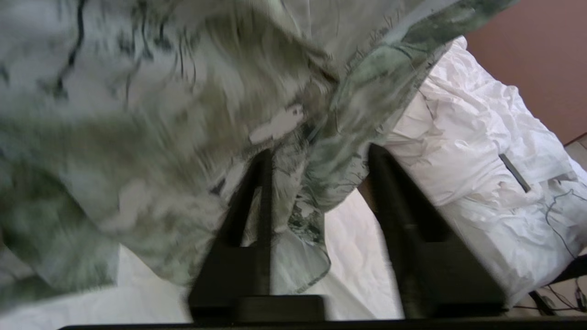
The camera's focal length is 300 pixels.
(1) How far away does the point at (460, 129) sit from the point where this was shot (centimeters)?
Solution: approximately 100.8 cm
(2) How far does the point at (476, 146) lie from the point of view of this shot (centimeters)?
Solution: approximately 99.6 cm
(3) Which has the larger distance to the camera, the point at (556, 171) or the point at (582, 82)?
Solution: the point at (582, 82)
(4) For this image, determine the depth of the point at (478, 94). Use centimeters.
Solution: approximately 126.3 cm
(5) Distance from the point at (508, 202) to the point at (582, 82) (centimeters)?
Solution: approximately 154.3 cm
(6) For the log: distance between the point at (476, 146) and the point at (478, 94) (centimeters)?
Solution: approximately 40.1 cm
